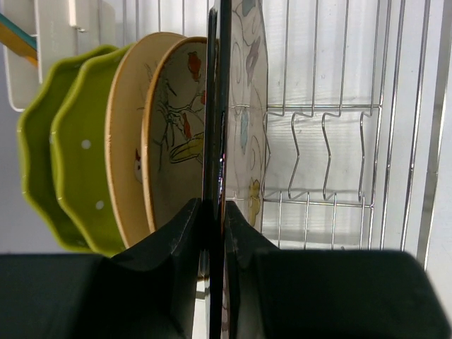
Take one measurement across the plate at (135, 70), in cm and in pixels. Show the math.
Actual size ≈ 13.0 cm
Edges: (118, 227), (151, 34)
Size in pixels = √((151 - 118)² + (227 - 34)²) = 196 px
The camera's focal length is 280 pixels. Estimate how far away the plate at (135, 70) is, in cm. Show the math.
Depth = focal length · actual size / size in pixels = 280 · 13.0 / 196 = 18.6 cm
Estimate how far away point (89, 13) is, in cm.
26.4
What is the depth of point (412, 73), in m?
0.298
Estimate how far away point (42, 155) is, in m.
0.192
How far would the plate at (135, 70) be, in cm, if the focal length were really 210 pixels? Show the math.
Depth = focal length · actual size / size in pixels = 210 · 13.0 / 196 = 13.9 cm
